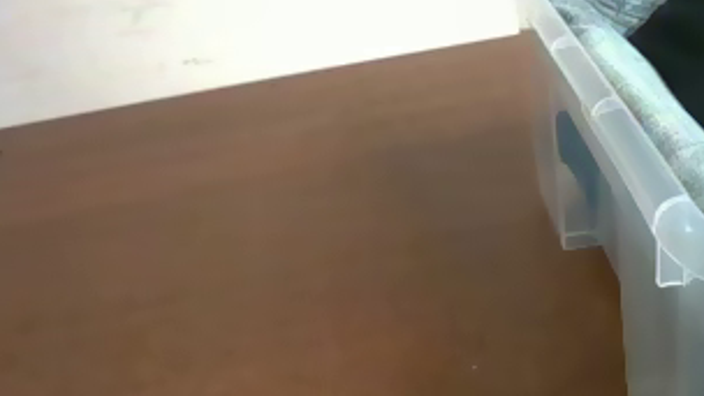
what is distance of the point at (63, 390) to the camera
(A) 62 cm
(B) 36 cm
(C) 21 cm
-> (B)
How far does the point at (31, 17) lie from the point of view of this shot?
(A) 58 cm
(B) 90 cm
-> (A)
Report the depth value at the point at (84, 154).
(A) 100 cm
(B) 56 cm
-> (B)
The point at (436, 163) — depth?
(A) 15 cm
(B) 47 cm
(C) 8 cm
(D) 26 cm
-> (B)
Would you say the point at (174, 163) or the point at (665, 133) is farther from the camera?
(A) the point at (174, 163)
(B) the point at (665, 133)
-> (A)
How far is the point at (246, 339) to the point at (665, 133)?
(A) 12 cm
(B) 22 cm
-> (B)
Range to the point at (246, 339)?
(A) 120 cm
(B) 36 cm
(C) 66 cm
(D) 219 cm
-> (B)
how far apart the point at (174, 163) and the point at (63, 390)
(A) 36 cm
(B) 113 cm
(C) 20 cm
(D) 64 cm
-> (C)
